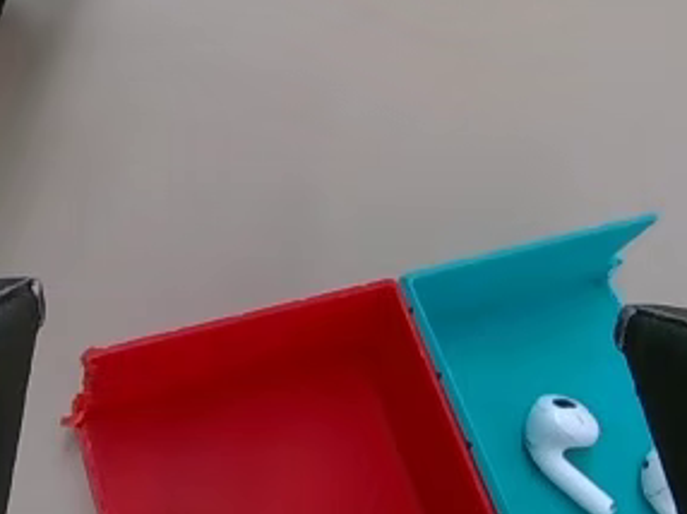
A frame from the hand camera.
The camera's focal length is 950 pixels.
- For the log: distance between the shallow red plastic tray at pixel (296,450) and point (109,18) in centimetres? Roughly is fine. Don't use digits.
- fourteen centimetres
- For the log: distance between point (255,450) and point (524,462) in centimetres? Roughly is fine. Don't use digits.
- seven centimetres
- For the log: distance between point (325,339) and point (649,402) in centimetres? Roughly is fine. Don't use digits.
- thirteen centimetres
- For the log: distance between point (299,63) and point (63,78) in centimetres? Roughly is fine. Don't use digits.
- seven centimetres
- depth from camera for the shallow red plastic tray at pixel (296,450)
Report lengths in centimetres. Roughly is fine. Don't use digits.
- twenty-two centimetres
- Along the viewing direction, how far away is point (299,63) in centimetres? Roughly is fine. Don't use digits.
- twenty-eight centimetres
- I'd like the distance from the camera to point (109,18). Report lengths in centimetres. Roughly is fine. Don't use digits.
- twenty-eight centimetres
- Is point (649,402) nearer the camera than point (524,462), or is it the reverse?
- point (649,402)
